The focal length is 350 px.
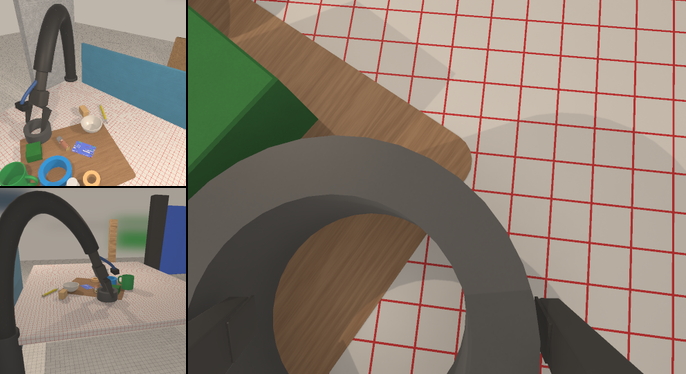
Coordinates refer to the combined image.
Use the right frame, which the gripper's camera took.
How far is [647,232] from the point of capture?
5.48 inches

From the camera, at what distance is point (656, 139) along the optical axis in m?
0.146

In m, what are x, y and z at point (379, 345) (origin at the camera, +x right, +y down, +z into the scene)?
(-0.022, 0.061, 0.136)

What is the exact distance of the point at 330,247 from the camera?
0.471 ft

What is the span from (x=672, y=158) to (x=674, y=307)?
0.058 meters

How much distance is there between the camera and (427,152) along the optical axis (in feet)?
0.489

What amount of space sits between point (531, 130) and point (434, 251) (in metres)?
0.065

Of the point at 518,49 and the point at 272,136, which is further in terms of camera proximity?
the point at 518,49

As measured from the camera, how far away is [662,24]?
0.509 feet

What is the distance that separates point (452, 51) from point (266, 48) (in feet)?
0.278

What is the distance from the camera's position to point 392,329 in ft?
0.450

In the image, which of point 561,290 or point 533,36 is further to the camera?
point 533,36

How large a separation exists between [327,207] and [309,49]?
0.084 metres

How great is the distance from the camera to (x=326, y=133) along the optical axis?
0.153 meters

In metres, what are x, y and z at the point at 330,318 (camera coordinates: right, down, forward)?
(-0.041, 0.051, 0.139)

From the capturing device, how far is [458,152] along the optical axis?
0.487 feet

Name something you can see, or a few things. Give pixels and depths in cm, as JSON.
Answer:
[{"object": "block", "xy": [233, 105], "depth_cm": 11.6}]
